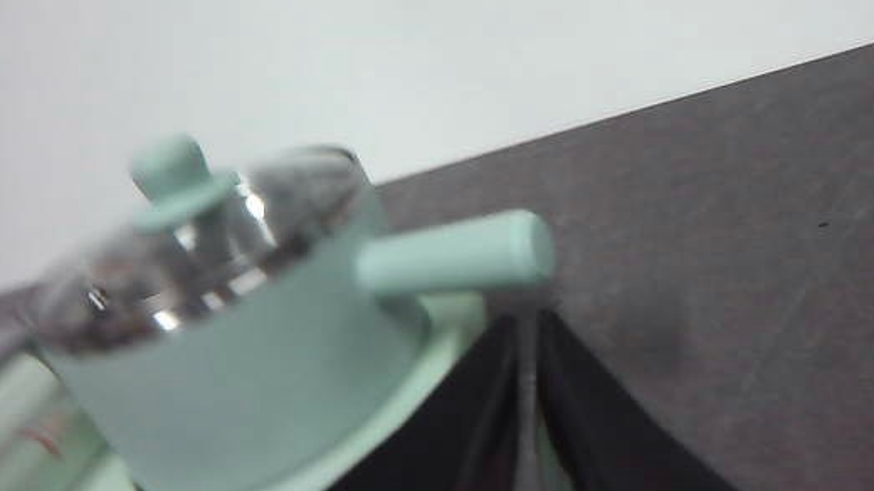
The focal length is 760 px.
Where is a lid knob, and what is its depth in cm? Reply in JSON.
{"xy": [170, 174], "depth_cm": 33.6}
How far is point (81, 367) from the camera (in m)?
0.302
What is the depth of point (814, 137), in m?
0.566
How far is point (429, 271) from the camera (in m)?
0.320
